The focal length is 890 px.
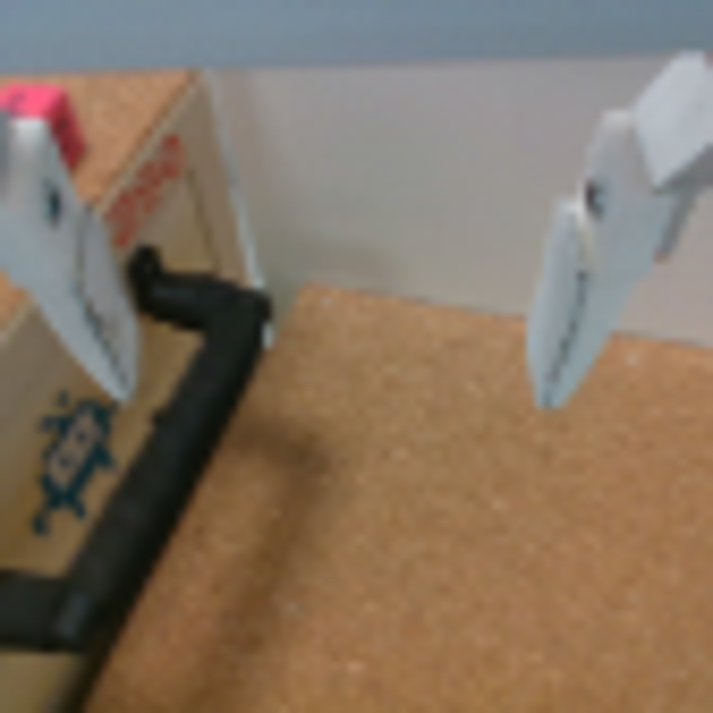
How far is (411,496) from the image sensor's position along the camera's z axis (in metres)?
0.59

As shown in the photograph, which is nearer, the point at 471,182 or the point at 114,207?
the point at 114,207

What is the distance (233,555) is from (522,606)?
0.18 metres

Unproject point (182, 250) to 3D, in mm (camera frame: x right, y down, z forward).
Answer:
(-112, -66, 549)

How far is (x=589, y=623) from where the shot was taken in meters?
0.52

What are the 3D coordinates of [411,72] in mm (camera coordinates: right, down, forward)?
(29, -179, 561)

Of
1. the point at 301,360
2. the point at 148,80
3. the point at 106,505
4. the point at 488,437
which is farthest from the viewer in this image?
the point at 301,360

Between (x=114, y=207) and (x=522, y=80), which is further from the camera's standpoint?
(x=522, y=80)

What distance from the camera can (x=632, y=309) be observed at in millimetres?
652

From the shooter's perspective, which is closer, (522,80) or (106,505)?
(106,505)

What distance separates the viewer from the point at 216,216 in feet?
1.92

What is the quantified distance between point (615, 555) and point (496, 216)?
241 millimetres

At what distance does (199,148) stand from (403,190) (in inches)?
6.10

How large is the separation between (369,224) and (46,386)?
29.4cm

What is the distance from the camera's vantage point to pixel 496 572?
547 millimetres

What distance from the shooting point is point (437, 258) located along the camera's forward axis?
0.67m

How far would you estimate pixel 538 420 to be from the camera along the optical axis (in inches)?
24.37

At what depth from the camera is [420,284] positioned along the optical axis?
692 mm

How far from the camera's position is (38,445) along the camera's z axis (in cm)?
44.5

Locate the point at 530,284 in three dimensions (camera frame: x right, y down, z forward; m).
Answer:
(0.122, -0.055, 0.662)

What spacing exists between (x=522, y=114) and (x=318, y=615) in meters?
0.33

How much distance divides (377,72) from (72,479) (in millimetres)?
309

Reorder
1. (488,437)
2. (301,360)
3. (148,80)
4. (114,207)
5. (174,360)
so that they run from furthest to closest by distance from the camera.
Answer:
1. (301,360)
2. (488,437)
3. (174,360)
4. (148,80)
5. (114,207)
